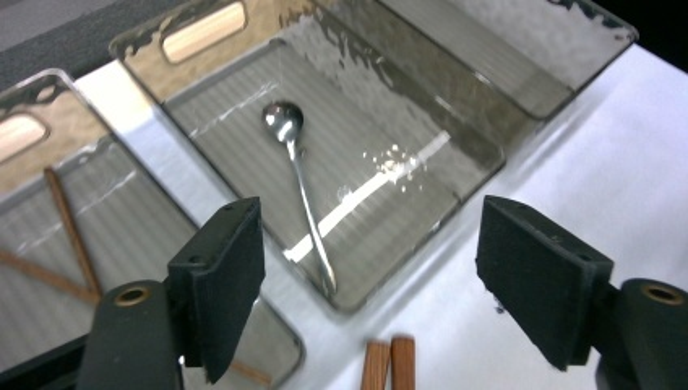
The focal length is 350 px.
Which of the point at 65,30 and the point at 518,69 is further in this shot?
the point at 65,30

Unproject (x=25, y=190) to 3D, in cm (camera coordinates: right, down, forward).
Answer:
(-25.7, -0.4, 28.2)

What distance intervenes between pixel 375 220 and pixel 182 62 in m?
0.22

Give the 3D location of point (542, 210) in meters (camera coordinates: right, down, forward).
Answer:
(0.174, 0.013, 0.307)

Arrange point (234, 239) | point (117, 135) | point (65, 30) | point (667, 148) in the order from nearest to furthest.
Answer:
point (234, 239)
point (117, 135)
point (667, 148)
point (65, 30)

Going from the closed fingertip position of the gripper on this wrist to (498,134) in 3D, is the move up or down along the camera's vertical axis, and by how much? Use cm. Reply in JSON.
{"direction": "up", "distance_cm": 5.7}

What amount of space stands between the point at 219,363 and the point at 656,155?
1.414 feet

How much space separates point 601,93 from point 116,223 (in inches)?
18.86

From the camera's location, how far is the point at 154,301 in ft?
0.21

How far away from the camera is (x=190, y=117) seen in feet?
1.05

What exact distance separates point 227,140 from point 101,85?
137 mm

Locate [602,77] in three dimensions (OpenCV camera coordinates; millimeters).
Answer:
(281, -128, 379)

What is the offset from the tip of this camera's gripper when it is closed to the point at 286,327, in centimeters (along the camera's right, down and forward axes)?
(-5.1, 8.7, 13.8)

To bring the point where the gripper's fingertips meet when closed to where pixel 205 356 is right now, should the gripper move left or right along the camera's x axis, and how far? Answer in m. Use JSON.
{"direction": "left", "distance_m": 0.037}

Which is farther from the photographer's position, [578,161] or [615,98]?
[615,98]

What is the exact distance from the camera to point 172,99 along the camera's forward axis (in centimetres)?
32.7

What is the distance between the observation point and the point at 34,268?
24.9cm

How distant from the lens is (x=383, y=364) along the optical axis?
238 mm

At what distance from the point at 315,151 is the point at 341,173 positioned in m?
0.03

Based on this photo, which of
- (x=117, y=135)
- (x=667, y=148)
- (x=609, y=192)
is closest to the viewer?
(x=117, y=135)

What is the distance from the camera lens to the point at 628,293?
63 mm

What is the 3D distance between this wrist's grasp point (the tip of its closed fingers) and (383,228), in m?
0.18

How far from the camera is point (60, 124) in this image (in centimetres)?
27.1

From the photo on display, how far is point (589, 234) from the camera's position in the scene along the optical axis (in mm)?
300

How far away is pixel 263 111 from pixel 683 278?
0.39 m

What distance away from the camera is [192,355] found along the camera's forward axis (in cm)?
6.8
